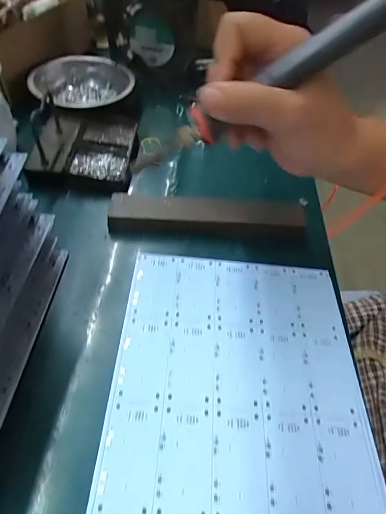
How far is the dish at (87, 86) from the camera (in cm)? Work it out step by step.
Opposite edges: (26, 82), (135, 82)
Actual size ≈ 14.1 cm
Size in the image = 135 - 26 = 109 px
Focal length ≈ 340 px
Distance from the camera = focal length * actual size / size in the image = 340 * 14.1 / 109 = 44.0 cm
